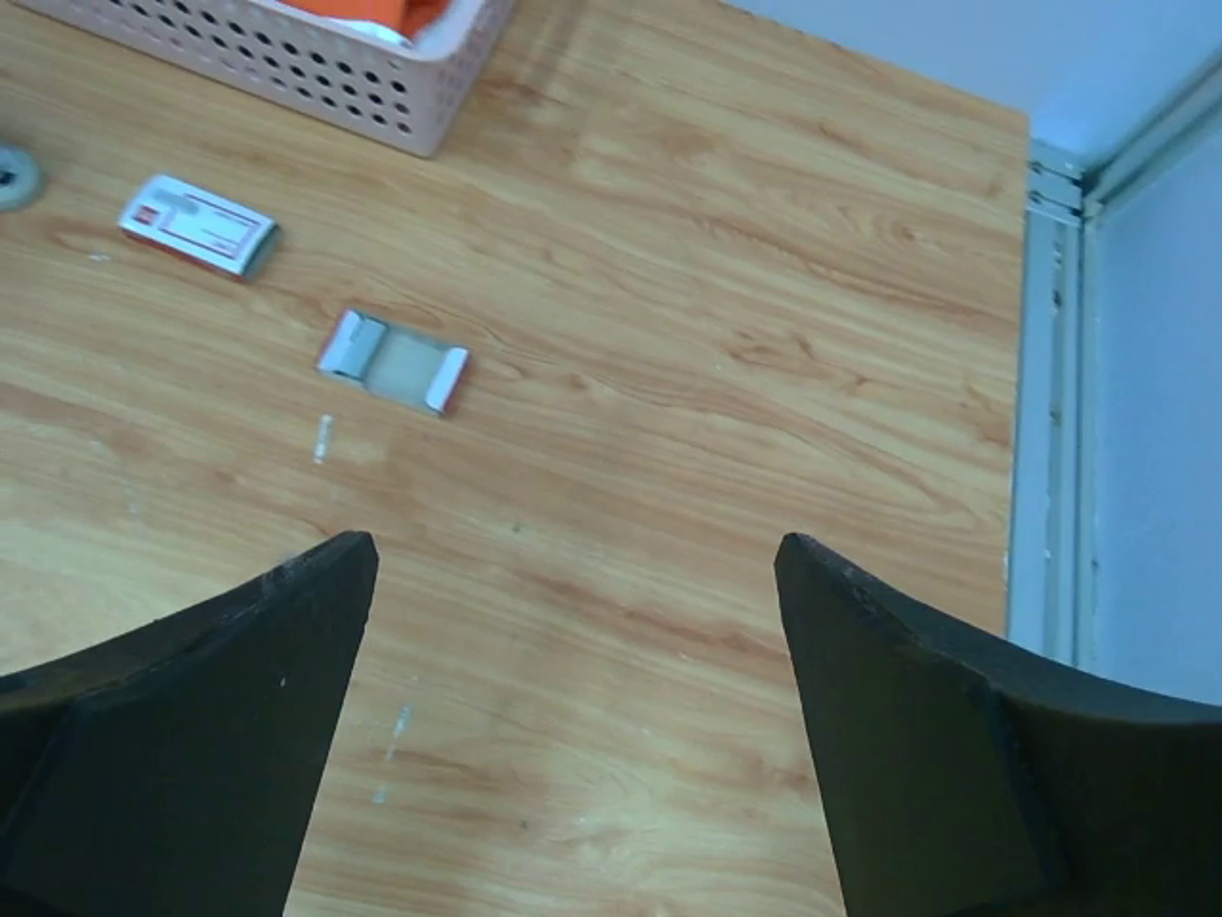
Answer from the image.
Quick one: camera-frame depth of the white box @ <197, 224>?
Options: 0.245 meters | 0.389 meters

0.389 meters

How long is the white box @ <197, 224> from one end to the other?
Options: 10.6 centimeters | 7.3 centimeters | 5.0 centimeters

7.3 centimeters

